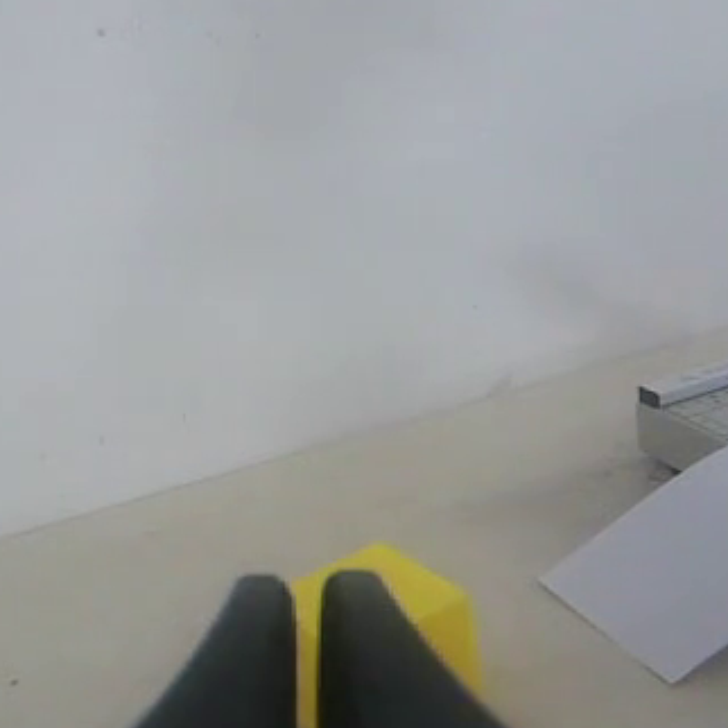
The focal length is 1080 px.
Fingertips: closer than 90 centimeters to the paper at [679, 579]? Yes
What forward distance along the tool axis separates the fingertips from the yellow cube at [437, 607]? That'd be 27.3 centimeters.
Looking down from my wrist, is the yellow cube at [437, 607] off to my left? No
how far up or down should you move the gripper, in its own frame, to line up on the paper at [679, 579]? It's 18.6 centimeters down in the gripper's frame.
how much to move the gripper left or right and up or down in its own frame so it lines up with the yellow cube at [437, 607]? It's 6.1 centimeters right and 15.8 centimeters down.
